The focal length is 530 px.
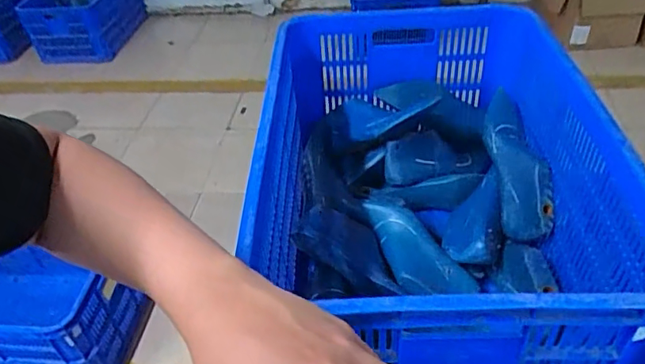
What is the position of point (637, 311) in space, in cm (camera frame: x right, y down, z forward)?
(27.1, 11.1, 45.3)

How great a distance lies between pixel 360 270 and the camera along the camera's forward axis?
0.773 m

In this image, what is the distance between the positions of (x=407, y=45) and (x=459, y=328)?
1.878ft

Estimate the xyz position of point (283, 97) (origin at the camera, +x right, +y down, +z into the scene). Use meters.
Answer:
(-0.056, -0.120, 0.756)

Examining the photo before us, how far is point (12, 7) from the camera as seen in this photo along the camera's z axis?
2.452 metres

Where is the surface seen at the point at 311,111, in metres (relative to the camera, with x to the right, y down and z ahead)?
(-0.021, -0.133, 0.996)

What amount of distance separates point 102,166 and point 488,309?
1.143ft

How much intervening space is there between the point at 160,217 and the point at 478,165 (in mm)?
691

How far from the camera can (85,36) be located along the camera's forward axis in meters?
2.417

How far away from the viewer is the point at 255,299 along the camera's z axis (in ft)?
1.062

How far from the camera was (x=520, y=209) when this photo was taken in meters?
0.803

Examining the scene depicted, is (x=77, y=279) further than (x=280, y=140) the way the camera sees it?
Yes

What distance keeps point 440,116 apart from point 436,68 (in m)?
0.090

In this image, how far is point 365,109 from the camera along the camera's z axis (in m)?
0.945

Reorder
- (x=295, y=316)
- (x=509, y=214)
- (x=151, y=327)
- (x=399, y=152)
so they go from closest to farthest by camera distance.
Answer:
(x=295, y=316) < (x=509, y=214) < (x=399, y=152) < (x=151, y=327)

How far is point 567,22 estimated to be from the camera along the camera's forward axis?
246.0 cm

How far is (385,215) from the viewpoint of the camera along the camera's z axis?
0.835 metres

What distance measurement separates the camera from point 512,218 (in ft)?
2.677

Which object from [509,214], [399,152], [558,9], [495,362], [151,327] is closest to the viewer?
[495,362]

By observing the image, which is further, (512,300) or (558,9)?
(558,9)

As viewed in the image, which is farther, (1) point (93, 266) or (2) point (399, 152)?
(2) point (399, 152)

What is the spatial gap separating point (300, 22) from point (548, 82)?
41.1cm

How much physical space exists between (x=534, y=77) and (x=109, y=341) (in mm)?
1176
